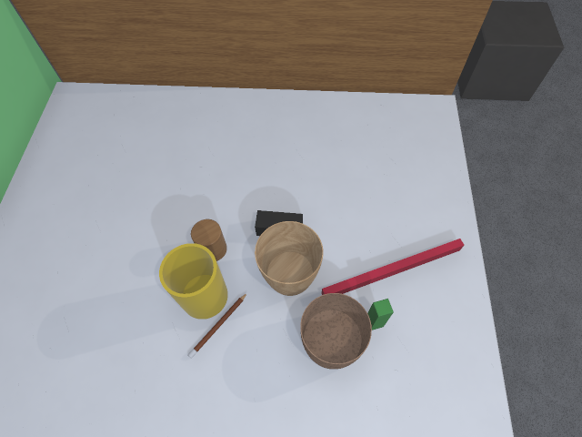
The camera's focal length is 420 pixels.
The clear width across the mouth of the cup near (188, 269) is 2.5 inches.
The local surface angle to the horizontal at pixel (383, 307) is 0 deg.
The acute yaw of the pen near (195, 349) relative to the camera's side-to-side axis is 50 deg.
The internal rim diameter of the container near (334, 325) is 3.4 inches.
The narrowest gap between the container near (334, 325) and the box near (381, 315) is 0.4 inches.
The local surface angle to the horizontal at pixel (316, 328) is 0 deg.
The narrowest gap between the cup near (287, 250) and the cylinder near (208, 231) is 2.4 inches.
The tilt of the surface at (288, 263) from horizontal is 0 deg.
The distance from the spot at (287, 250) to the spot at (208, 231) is 4.8 inches.
